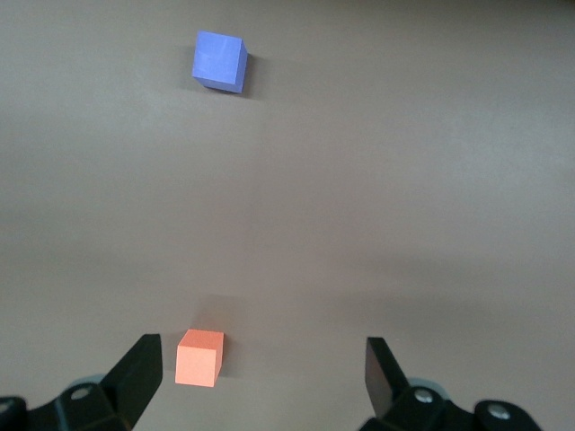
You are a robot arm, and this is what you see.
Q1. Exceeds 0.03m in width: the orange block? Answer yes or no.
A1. yes

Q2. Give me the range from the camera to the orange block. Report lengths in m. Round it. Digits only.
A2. 0.53

